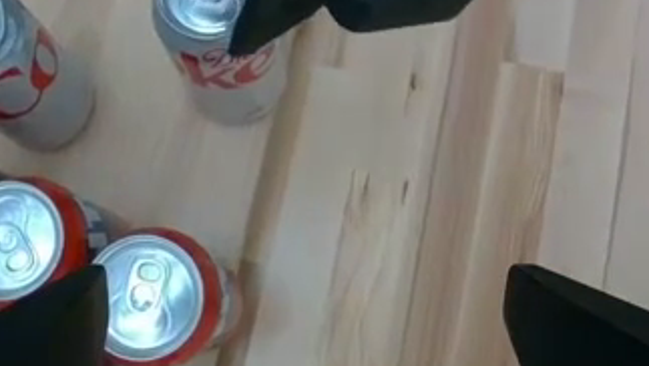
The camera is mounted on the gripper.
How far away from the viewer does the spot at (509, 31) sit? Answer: 19 in
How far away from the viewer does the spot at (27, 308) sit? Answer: 3 in
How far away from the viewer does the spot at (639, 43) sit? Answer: 19 in
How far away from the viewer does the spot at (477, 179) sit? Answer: 18 in
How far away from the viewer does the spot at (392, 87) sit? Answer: 19 in
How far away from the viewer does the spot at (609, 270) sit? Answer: 18 in
